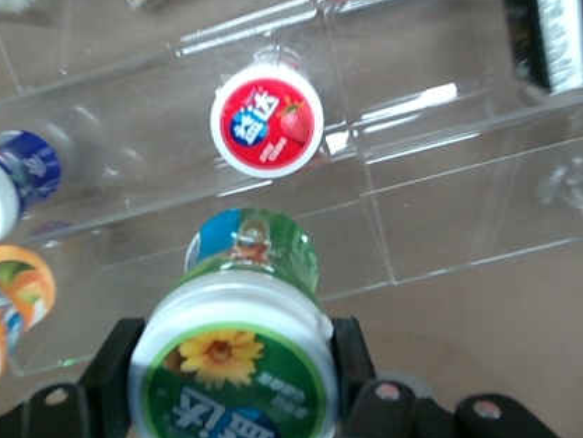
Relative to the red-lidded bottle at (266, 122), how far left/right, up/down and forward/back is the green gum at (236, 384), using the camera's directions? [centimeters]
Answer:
left 0.5 centimeters; down 6.9 centimeters; back 13.2 centimeters
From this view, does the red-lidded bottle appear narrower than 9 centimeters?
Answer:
yep
